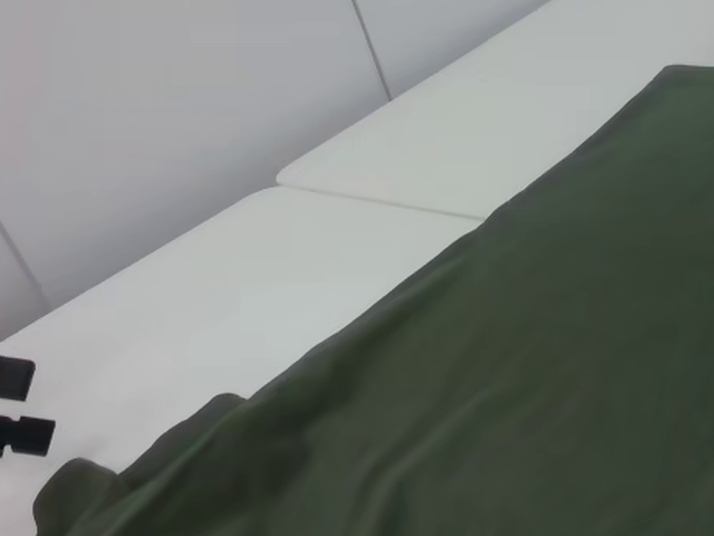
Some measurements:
The estimated depth of the spot at pixel (606,454) from the camera is 0.379 metres.
The range from the camera to the spot at pixel (443,41) is 0.997 metres.
The z-distance from the camera to the spot at pixel (45,45) is 0.812 metres.
